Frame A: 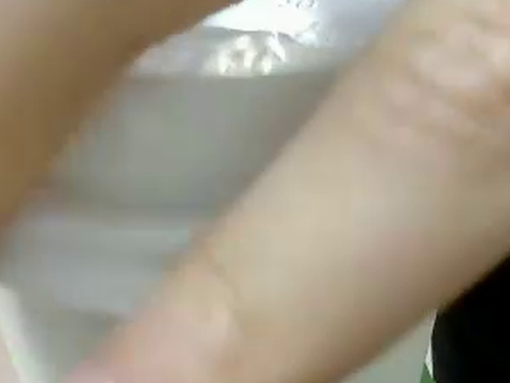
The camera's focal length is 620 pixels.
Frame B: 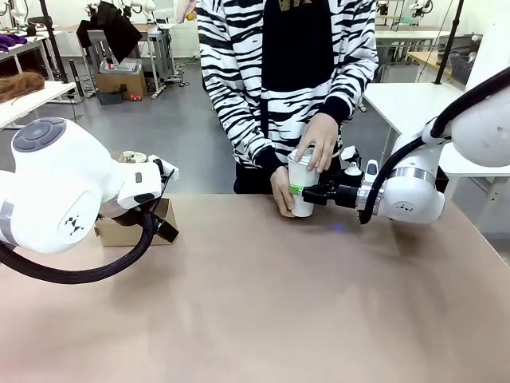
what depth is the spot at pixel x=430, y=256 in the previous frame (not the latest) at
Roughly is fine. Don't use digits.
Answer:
five centimetres
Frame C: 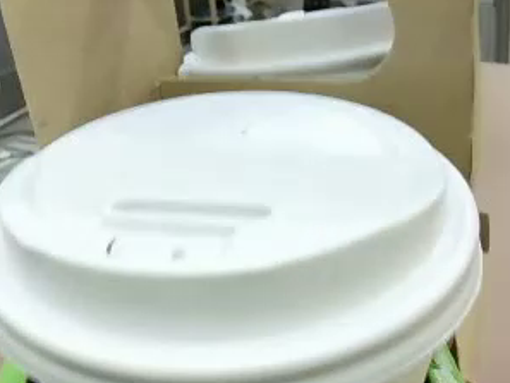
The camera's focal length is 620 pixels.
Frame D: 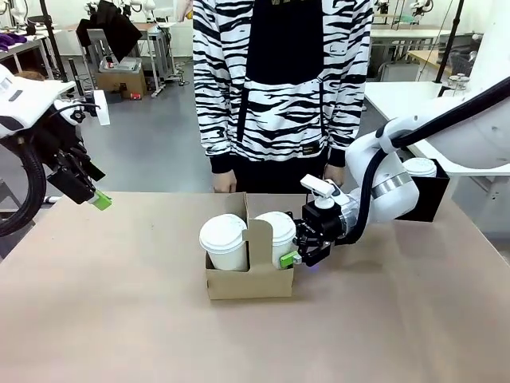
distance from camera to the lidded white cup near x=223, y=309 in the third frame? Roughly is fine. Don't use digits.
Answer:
seven centimetres
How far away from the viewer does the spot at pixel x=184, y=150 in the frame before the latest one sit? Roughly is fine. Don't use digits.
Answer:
ten centimetres
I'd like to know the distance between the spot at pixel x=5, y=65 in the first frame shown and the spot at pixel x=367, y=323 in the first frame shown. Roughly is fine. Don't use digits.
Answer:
three centimetres
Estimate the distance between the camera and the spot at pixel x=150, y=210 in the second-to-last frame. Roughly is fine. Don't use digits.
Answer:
eight centimetres
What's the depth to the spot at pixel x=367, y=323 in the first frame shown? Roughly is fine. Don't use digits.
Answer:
five centimetres
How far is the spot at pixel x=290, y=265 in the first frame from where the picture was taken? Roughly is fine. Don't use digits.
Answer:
five centimetres
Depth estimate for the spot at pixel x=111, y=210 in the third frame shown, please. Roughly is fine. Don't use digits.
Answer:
eight centimetres
